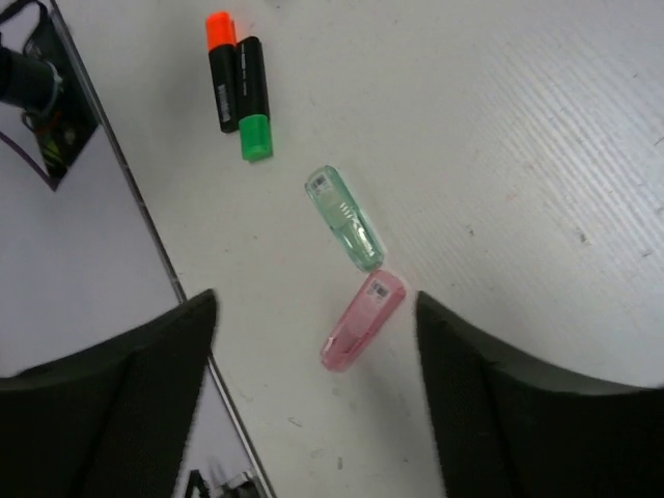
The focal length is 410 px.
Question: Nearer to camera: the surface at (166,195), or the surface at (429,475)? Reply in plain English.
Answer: Pretty sure it's the surface at (429,475).

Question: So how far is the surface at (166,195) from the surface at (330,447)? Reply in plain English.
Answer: I get 11.1 inches.

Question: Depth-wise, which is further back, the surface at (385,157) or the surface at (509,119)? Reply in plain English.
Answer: The surface at (385,157), it's more distant.

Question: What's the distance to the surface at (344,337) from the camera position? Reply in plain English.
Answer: Maybe 11.4 inches.

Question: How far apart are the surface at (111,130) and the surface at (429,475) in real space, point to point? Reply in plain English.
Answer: Roughly 18.6 inches.

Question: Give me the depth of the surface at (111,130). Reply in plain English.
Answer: I'd say 18.2 inches.

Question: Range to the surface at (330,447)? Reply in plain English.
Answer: Close to 12.0 inches.

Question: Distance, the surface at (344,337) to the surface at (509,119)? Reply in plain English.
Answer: Estimated: 7.1 inches.

